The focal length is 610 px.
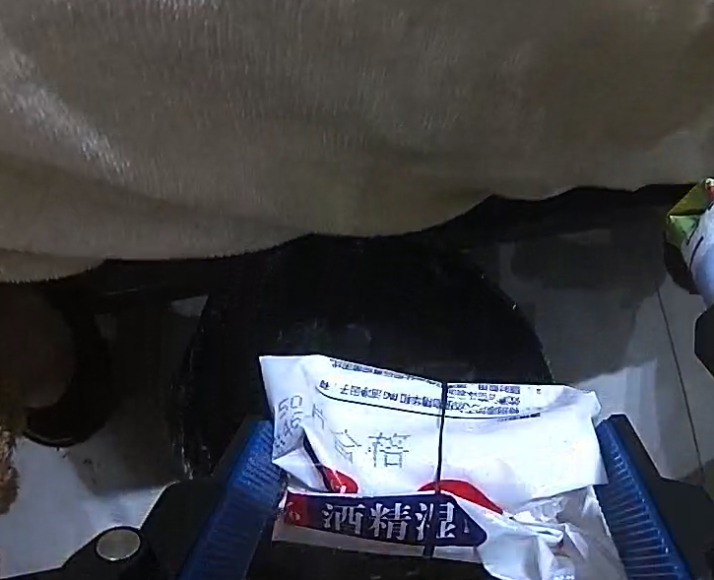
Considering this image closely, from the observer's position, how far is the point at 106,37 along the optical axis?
0.093 m

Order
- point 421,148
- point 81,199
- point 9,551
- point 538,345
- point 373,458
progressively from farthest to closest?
point 9,551 → point 538,345 → point 421,148 → point 81,199 → point 373,458

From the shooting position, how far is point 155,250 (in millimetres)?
180

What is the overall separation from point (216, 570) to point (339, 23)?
0.307 feet

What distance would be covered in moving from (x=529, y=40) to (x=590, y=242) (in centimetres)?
49.4

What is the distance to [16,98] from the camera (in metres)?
0.097

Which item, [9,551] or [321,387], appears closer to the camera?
[321,387]

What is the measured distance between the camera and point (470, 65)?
125 millimetres

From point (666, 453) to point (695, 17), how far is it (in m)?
0.537

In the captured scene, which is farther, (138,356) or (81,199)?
(138,356)

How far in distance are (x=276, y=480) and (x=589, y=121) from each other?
12.9 centimetres

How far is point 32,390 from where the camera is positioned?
0.328 metres

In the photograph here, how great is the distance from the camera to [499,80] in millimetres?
132

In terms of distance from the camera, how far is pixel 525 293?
1.815 feet

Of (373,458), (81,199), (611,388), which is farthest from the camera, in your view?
(611,388)

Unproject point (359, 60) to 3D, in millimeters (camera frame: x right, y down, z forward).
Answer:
(0, -45, 115)

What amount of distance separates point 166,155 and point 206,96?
2.0 cm

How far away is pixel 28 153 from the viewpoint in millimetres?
111

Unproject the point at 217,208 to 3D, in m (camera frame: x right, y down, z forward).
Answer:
(-0.037, -0.021, 0.158)

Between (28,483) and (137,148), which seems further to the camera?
(28,483)

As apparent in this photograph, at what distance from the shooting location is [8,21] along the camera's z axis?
0.269 ft

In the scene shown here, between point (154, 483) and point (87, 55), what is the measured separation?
446 mm

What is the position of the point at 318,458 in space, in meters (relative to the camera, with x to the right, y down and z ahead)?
(-0.008, 0.032, 0.112)
